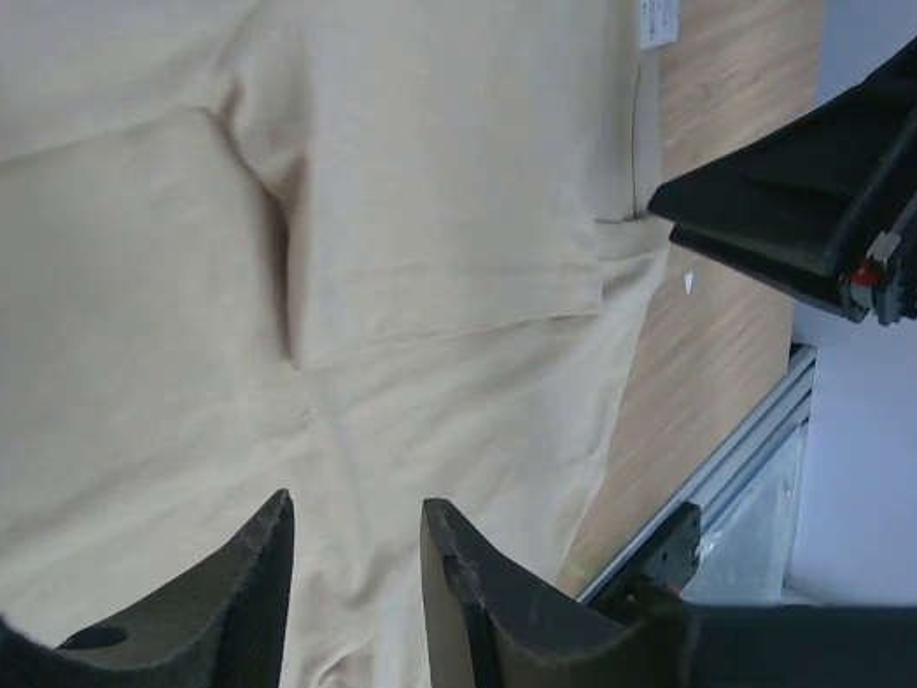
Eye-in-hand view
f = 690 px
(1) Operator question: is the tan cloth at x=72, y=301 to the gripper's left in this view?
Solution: Yep.
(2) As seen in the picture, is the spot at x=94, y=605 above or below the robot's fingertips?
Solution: Below.
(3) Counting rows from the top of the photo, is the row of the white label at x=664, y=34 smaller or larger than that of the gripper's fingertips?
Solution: Smaller.
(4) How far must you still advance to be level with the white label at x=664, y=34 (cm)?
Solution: About 25.4 centimetres.
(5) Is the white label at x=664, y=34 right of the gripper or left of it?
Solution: Right.
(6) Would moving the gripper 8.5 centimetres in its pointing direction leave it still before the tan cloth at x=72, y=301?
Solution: Nope.
